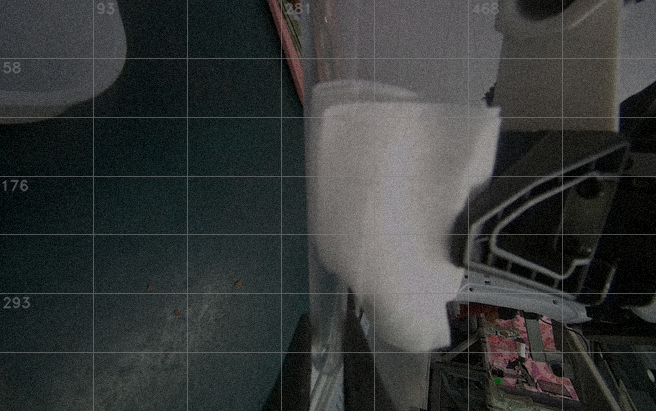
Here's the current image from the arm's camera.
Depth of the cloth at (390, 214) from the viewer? 62 mm
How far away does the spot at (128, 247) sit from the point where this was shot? 174 mm
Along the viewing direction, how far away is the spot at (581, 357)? 559 mm
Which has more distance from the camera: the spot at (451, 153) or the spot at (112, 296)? the spot at (112, 296)
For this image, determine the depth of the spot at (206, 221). 225 mm
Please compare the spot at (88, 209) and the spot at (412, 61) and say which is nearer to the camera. the spot at (88, 209)
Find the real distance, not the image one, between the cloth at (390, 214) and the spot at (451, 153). 21 mm
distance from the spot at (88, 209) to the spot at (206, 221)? 83 mm
